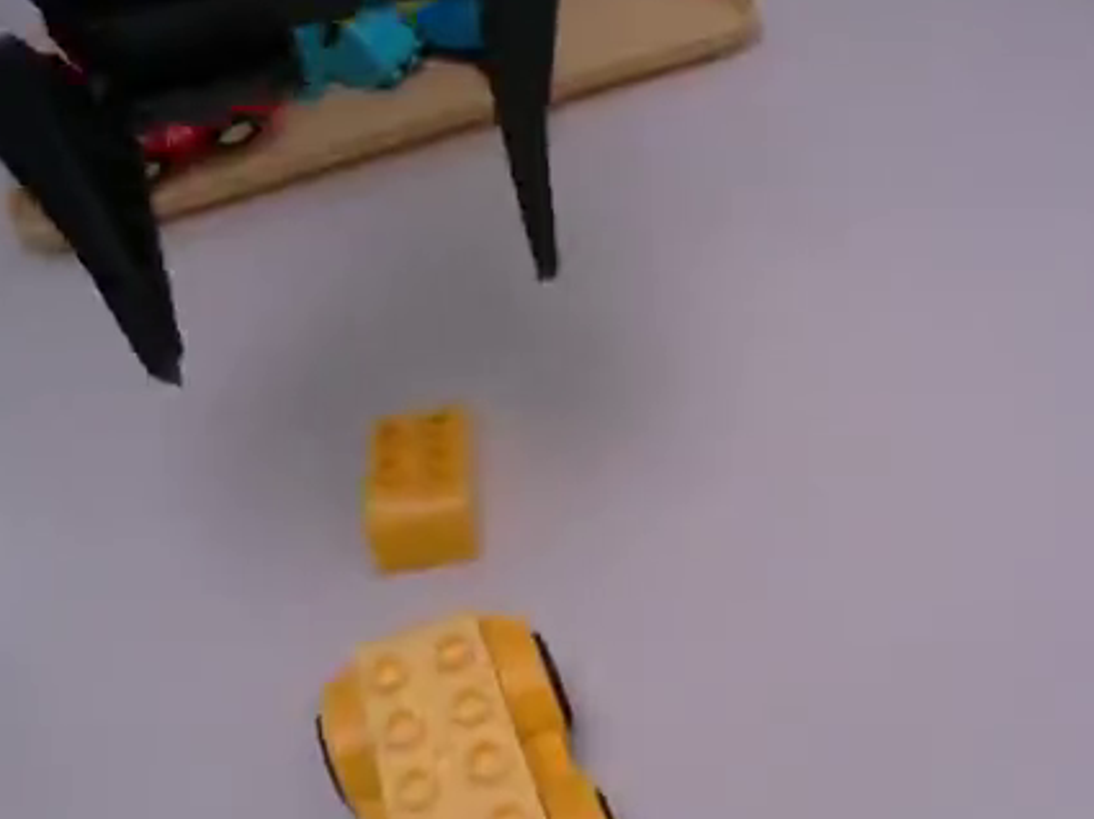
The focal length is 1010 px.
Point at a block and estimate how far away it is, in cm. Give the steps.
Location: (420, 472)
Edges: (367, 494), (475, 485)
Apparent size = sqrt((475 - 367)^2 + (494 - 485)^2) = 108 px
Actual size: about 3.2 cm
Depth = focal length * actual size / apparent size = 1010 * 3.2 / 108 = 29.9 cm
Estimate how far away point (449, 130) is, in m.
0.483
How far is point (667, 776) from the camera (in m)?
0.256
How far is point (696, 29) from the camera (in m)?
0.513
